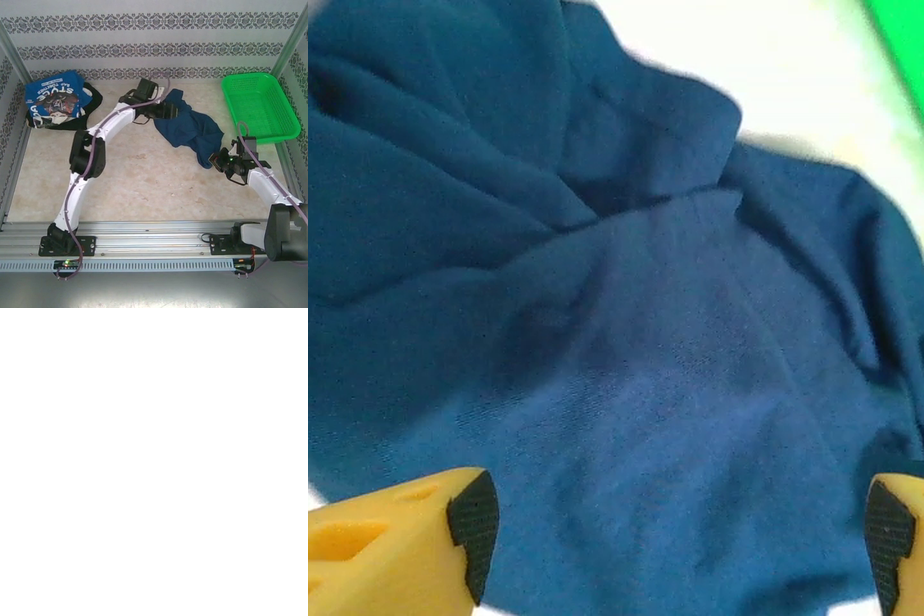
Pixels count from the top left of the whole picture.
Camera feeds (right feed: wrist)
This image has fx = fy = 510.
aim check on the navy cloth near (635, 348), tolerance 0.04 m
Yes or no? Yes.
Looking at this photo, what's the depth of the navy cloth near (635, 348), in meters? 0.164 m or so.
